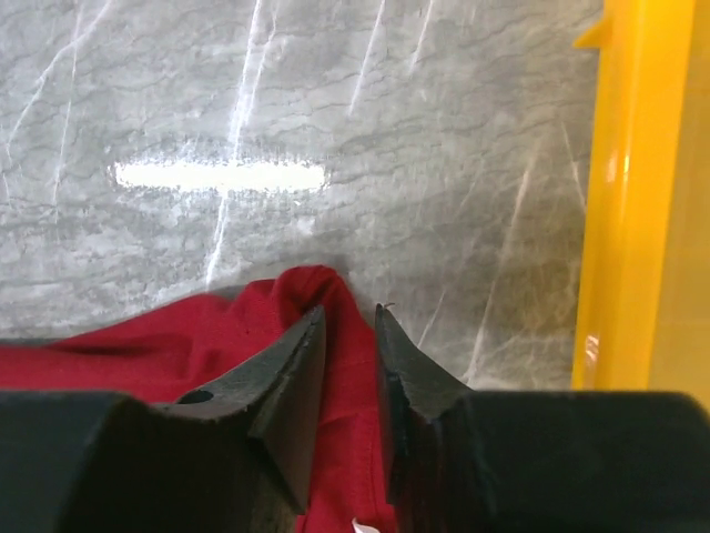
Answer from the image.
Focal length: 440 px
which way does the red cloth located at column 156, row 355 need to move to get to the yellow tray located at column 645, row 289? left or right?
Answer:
Right.
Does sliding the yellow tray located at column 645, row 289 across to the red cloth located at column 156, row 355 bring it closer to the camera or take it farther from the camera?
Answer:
Farther.
